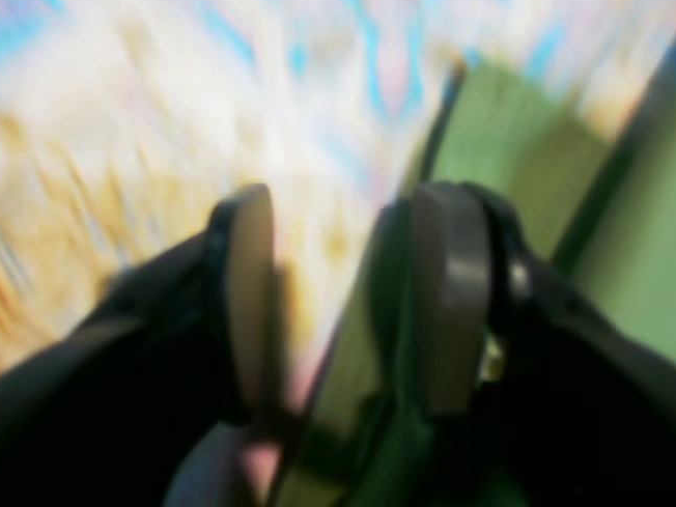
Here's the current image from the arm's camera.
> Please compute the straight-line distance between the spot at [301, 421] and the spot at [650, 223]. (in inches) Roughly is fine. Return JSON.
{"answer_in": 4}
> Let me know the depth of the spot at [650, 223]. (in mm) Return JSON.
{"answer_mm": 127}
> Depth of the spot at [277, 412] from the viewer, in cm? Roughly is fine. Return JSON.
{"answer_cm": 12}
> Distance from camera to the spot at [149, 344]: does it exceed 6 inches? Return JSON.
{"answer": false}
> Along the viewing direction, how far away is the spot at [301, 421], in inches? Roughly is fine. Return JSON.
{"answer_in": 5}
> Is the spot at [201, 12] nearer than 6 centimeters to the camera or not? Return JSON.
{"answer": false}
